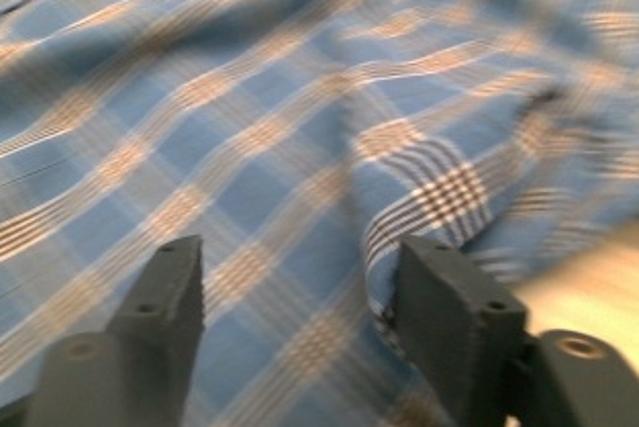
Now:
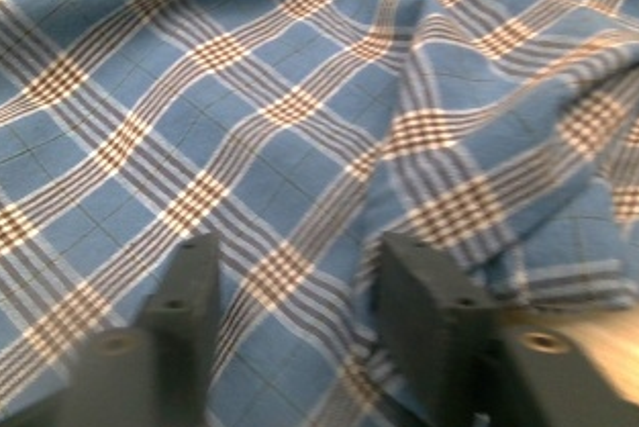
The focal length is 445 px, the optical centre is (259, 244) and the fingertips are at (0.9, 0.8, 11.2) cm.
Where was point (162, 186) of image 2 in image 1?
[156, 196]
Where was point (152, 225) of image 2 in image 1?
[146, 229]
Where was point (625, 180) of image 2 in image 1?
[541, 183]
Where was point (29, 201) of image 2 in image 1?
[39, 211]
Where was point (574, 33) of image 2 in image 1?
[498, 67]
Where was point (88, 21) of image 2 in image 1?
[86, 67]
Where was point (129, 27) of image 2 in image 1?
[121, 71]
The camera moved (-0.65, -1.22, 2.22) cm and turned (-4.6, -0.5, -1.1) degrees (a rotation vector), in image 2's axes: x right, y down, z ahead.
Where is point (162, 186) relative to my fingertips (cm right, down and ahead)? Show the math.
Match in image 1: (156, 196)
Lens distortion: small
Corrected for the turn = (156, 196) rotated by (4.6, 0.5, 1.1) degrees = (160, 158)
Disparity in y = 158 − 186 = -28 px
Pixels from centre = 158 − 244 = -86 px
Depth = (focal length × move down − pixels from centre × move ahead) ÷ disparity = (445 × (-1.22) − (-86) × 2.22) ÷ (-28) = (-542.9 − (-190.92)) ÷ (-28) = -351.98 ÷ (-28) = 12.6 cm
Right of the camera = (x − centre x) × depth ÷ focal length = (162 − 259) × 12.6 ÷ 445 = -2.7 cm
Down from the camera = (y − centre y) × depth ÷ focal length = (186 − 244) × 12.6 ÷ 445 = -1.6 cm
From the fingertips = (right, down, depth) − fingertips = (-2.7, -1.6, 12.6) − (0.9, 0.8, 11.2) = (-3.6, -2.4, 1.4) cm
Would closing now pinch that exact spot? no
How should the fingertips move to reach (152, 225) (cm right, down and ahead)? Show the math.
Match in image 1: (146, 229)
Lens distortion: small
Corrected for the turn = (146, 229) rotated by (4.6, 0.5, 1.1) degrees = (150, 191)
Disparity in y = 191 − 225 = -34 px
Pixels from centre = 191 − 244 = -53 px
Depth = (focal length × move down − pixels from centre × move ahead) ÷ disparity = (445 × (-1.22) − (-53) × 2.22) ÷ (-34) = (-542.9 − (-117.66)) ÷ (-34) = -425.24 ÷ (-34) = 12.5 cm
Right of the camera = (x − centre x) × depth ÷ focal length = (152 − 259) × 12.5 ÷ 445 = -3.0 cm
Down from the camera = (y − centre y) × depth ÷ focal length = (225 − 244) × 12.5 ÷ 445 = -0.5 cm
From the fingertips = (right, down, depth) − fingertips = (-3.0, -0.5, 12.5) − (0.9, 0.8, 11.2) = (-3.9, -1.3, 1.3) cm
Would closing now pinch that exact spot? no
